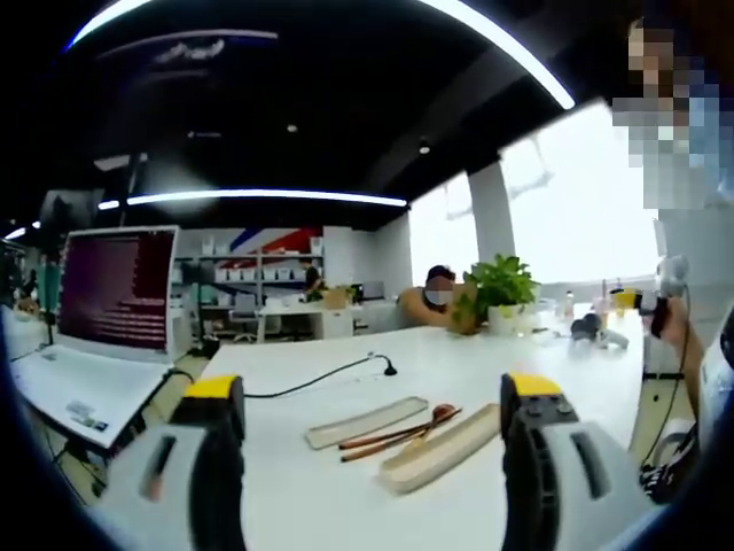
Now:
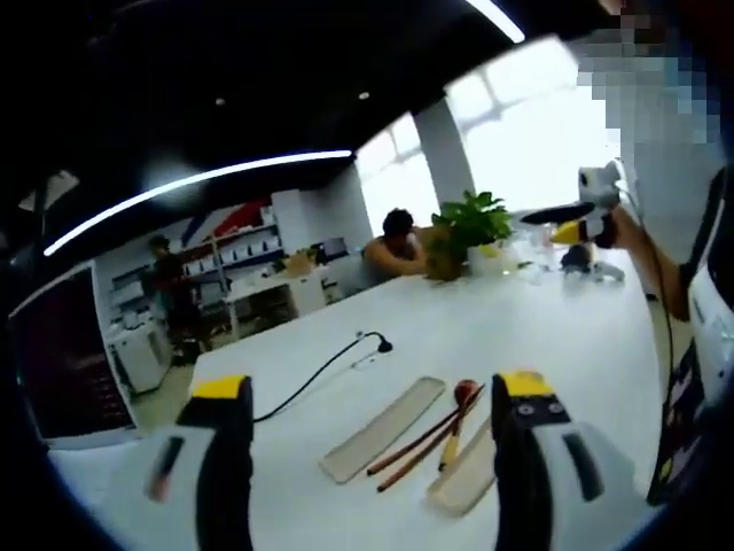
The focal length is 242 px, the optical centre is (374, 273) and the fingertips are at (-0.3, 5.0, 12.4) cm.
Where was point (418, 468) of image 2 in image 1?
[382, 453]
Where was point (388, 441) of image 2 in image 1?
[365, 431]
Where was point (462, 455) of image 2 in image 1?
[421, 452]
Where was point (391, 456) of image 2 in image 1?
[363, 440]
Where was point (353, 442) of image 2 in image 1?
[336, 426]
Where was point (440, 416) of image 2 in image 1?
[414, 424]
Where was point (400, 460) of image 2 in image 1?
[369, 445]
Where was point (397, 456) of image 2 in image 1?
[368, 442]
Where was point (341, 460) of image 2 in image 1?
[321, 435]
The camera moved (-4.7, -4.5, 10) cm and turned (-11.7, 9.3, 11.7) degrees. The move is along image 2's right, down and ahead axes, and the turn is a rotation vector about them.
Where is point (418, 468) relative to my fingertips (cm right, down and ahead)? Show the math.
Match in image 1: (382, 453)
Lens distortion: too large to triangulate
Estimated depth ≈ 21.9 cm
Right of the camera ≈ 5.4 cm
Down from the camera ≈ 23.7 cm
From the fingertips = (right, down, depth) − fingertips = (5.4, 23.7, 21.9) − (-0.3, 5.0, 12.4) = (5.7, 18.7, 9.5) cm
Between the fingers? no
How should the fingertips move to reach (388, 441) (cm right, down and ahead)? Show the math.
Match in image 1: (365, 431)
Lens distortion: too large to triangulate
Estimated depth ≈ 27.8 cm
Right of the camera ≈ 1.9 cm
Down from the camera ≈ 23.5 cm
From the fingertips = (right, down, depth) − fingertips = (1.9, 23.5, 27.8) − (-0.3, 5.0, 12.4) = (2.2, 18.5, 15.4) cm
Between the fingers? no
